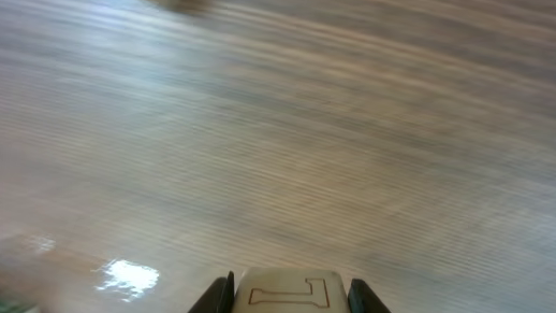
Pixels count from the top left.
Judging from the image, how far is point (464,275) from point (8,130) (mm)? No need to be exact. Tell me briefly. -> Looks like 242 millimetres.
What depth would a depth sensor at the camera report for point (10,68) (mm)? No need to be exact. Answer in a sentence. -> Point (10,68) sits about 182 millimetres away.
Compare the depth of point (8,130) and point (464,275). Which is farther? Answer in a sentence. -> That would be point (8,130).
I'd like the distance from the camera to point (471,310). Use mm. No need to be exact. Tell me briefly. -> 159 millimetres.
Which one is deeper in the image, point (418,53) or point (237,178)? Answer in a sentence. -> I think point (237,178).
